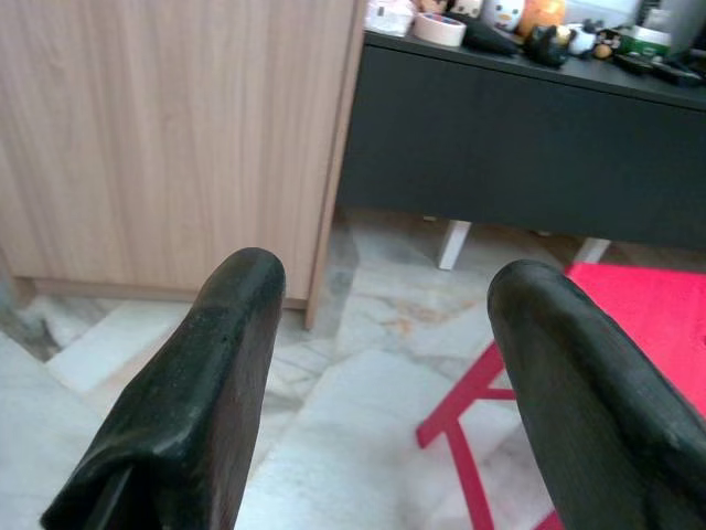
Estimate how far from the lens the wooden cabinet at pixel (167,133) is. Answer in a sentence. Along the camera's viewing axis, the wooden cabinet at pixel (167,133) is 679 mm out.
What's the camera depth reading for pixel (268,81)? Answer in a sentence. The estimated depth of pixel (268,81) from the camera is 641 mm.
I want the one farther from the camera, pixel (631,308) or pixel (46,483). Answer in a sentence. In terms of distance to the camera, between pixel (631,308) and pixel (46,483) the larger belongs to pixel (46,483).
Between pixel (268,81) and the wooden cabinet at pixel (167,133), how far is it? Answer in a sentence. A string stretched from the wooden cabinet at pixel (167,133) to pixel (268,81) would measure 178 mm.
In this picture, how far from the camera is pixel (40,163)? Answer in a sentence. Measured from the camera, pixel (40,163) is 696 mm away.
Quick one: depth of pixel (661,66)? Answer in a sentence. The range from the camera to pixel (661,66) is 1031 mm.
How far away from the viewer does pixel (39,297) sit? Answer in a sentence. In this image, the depth of pixel (39,297) is roughly 910 mm.
